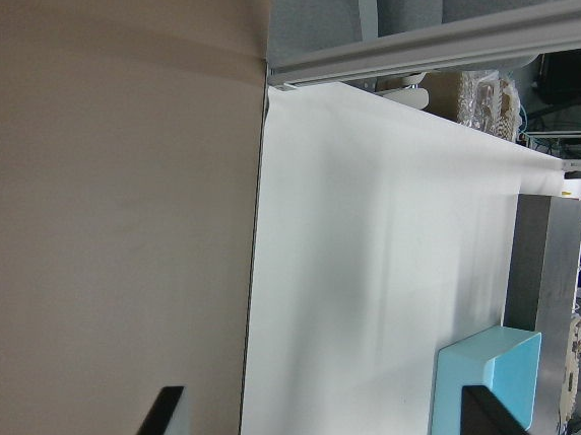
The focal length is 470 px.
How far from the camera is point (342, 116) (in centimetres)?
70.4

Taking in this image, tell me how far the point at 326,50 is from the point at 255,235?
0.239 m

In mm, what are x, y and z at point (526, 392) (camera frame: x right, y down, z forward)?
(562, 419, 1115)

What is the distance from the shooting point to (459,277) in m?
1.020

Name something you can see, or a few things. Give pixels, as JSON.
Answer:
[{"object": "light blue box", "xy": [457, 378]}]

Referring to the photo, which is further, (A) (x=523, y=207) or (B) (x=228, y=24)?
(A) (x=523, y=207)

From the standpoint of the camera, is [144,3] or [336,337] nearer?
[144,3]

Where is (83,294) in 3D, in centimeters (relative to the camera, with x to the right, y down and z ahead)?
(-20.1, 7.5, 45.5)

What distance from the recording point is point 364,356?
2.576 feet

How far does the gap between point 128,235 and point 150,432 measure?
390mm

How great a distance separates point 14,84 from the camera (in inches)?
15.60

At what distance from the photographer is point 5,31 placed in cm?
38.8

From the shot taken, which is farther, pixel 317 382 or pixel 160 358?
pixel 317 382

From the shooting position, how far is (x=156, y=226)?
502 mm

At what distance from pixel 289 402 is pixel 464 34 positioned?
0.515m

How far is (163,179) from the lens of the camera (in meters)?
0.502

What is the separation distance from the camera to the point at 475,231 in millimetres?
1064

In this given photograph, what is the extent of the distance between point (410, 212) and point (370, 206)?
0.127m
